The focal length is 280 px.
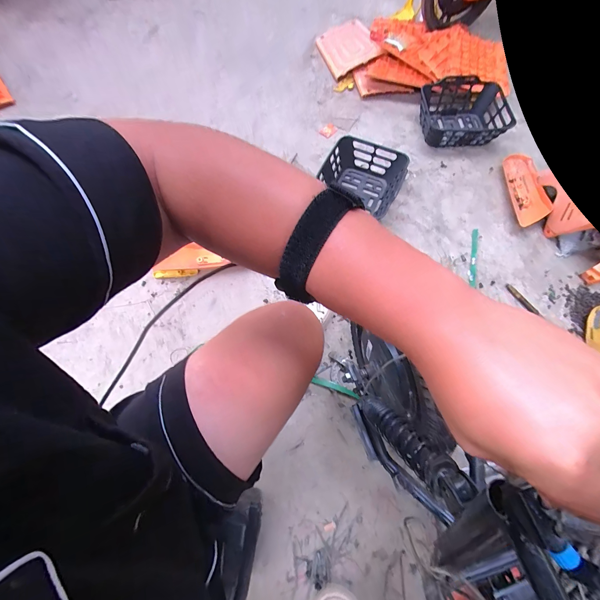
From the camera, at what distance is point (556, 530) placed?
0.18 meters

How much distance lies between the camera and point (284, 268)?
191 millimetres

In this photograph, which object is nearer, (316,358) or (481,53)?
(316,358)

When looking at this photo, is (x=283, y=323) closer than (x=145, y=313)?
Yes

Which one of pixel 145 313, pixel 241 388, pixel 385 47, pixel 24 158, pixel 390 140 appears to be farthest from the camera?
pixel 385 47

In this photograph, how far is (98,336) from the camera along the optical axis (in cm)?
87.9

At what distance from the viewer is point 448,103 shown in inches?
49.16

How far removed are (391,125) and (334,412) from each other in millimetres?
1231

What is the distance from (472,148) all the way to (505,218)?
39.5 cm

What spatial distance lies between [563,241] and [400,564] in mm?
1133

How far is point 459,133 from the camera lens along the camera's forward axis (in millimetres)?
1141

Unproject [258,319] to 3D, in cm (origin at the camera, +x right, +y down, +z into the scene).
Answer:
(-5.1, 2.5, 34.5)

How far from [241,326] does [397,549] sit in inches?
29.07

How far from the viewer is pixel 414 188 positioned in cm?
110.8

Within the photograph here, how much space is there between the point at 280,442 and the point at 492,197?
47.02 inches

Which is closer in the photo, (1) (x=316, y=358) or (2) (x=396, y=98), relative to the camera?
(1) (x=316, y=358)

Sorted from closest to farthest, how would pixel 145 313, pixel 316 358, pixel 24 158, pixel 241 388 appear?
pixel 24 158 < pixel 241 388 < pixel 316 358 < pixel 145 313

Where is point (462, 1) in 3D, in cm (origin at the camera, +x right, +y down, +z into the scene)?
(83.4, -153.6, 143.3)

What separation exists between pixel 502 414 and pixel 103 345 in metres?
1.01

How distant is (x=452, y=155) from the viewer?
119.7 cm

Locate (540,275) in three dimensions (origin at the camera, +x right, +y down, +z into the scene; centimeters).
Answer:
(83.9, -8.5, 97.2)

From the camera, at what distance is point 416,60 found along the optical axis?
132.2 cm

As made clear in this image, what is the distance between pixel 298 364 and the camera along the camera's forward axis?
33.2 centimetres
